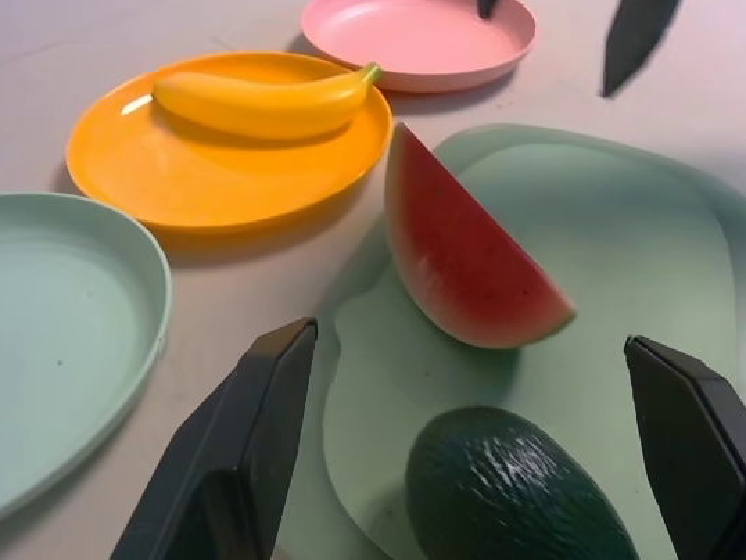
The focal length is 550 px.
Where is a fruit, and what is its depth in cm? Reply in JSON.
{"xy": [498, 496], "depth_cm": 15.5}
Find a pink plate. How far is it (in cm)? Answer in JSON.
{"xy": [423, 32], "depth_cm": 46.8}
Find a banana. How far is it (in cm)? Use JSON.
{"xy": [239, 107], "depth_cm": 35.0}
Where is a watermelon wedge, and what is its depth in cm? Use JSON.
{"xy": [470, 277], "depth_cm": 22.1}
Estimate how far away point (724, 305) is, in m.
0.280
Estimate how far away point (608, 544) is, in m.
0.157
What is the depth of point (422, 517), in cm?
16.3
